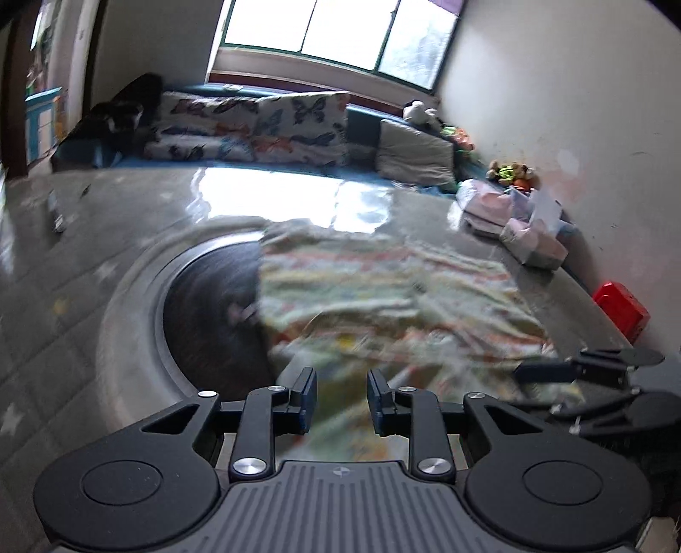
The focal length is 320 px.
As far as I can tell, the point at (276, 122) is 157cm from the camera.
The point at (377, 390) is at a depth of 11cm.
Straight-line distance, the point at (264, 129) to the point at (196, 101): 45cm.
